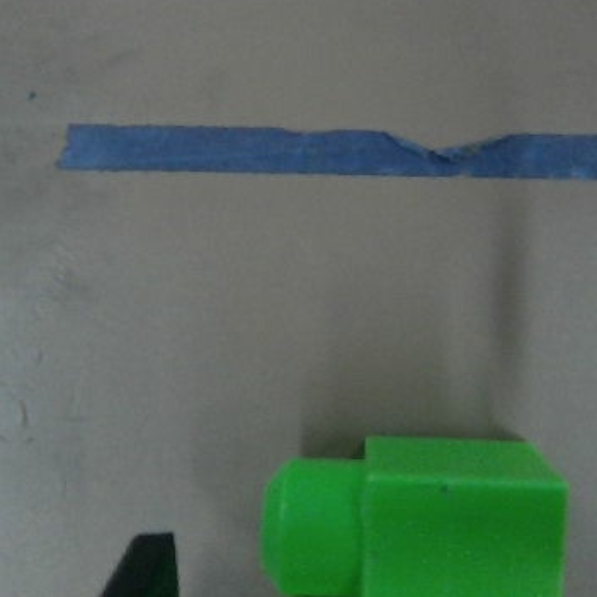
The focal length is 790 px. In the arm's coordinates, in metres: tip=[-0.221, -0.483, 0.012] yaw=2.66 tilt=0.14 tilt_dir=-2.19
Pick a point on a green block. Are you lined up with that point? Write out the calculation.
Green block: pixel (448, 551)
Where the gripper would land: (413, 548)
Error right in the image ~ 0.006 m
Error up in the image ~ 0.004 m
Image right, in the arm's axes = (cos(yaw), sin(yaw)) = (cos(2.66), sin(2.66)) = (-0.886, 0.463)
Image up, in the arm's axes = (-sin(yaw), cos(yaw)) = (-0.463, -0.886)
Move = error right * image right + error up * image up = 0.006 * (-0.886, 0.463) + 0.004 * (-0.463, -0.886) = (-0.007, -0.001) m
Target = tip + move = (-0.221, -0.483) + (-0.007, -0.001) = (-0.228, -0.484) m
Length of the move = sqrt((-0.007)**2 + (-0.001)**2) = 0.007 m
Lined up (within 0.02 m)? 0.007 < 0.02, so yes
